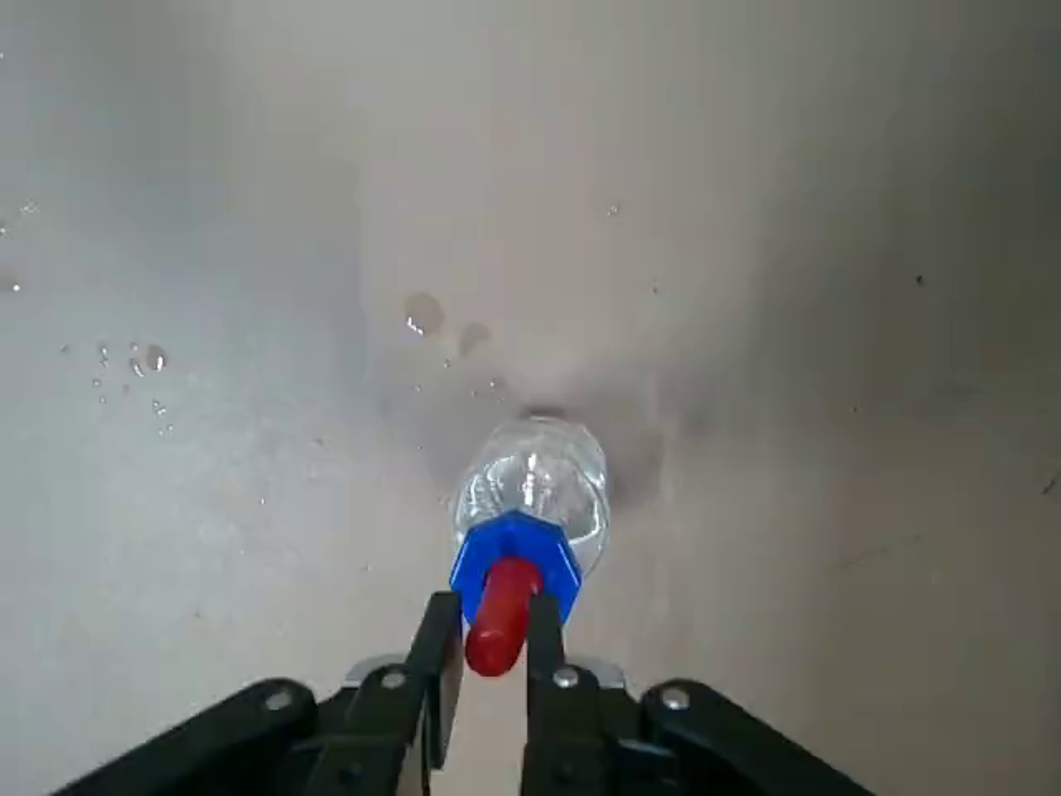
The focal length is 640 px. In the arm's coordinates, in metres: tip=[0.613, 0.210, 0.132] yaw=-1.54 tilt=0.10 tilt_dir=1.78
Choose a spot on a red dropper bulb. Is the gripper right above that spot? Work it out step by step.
Red dropper bulb: pixel (491, 647)
Where the gripper would land: (497, 625)
Error right in the image ≈ 0.001 m
Error up in the image ≈ 0.001 m
Image right, in the arm's axes = (cos(yaw), sin(yaw)) = (cos(-1.54), sin(-1.54)) = (0.031, -1.000)
Image up, in the arm's axes = (-sin(yaw), cos(yaw)) = (1.000, 0.031)
Move = error right × image right + error up × image up = 0.001 × (0.031, -1.000) + 0.001 × (1.000, 0.031) = (0.001, -0.001) m
Goal = tip + move = (0.613, 0.210) + (0.001, -0.001) = (0.614, 0.209) m
Distance to move = √(0.001² + (-0.001)²) = 0.001 m
Lined up (within 0.02 m)? 0.001 < 0.02, so yes
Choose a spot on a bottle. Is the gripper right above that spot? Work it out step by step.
Bottle: pixel (539, 468)
Where the gripper would land: (497, 625)
Error right in the image ≈ 0.005 m
Error up in the image ≈ 0.022 m
Image right, in the arm's axes = (cos(yaw), sin(yaw)) = (cos(-1.54), sin(-1.54)) = (0.031, -1.000)
Image up, in the arm's axes = (-sin(yaw), cos(yaw)) = (1.000, 0.031)
Move = error right × image right + error up × image up = 0.005 × (0.031, -1.000) + 0.022 × (1.000, 0.031) = (0.022, -0.004) m
Goal = tip + move = (0.613, 0.210) + (0.022, -0.004) = (0.635, 0.206) m
Distance to move = √(0.022² + (-0.004)²) = 0.022 m
Lined up (within 0.02 m)? 0.022 ≥ 0.02, so no
